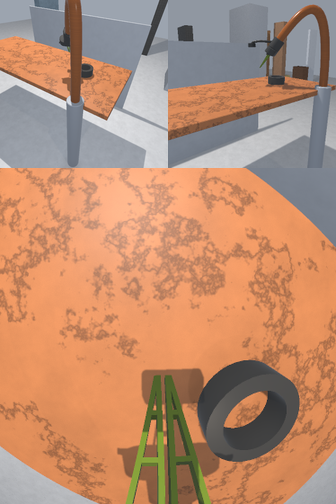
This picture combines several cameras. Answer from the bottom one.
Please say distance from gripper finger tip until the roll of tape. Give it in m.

0.198 m, roughly.

